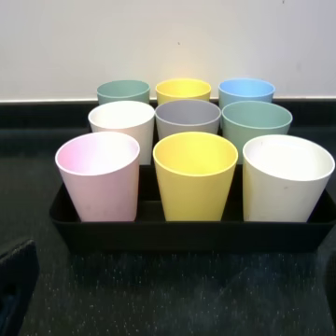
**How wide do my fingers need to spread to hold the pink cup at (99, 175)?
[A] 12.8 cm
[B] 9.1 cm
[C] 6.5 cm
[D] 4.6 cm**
C

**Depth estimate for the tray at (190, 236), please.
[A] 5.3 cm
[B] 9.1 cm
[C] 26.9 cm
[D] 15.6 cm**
C

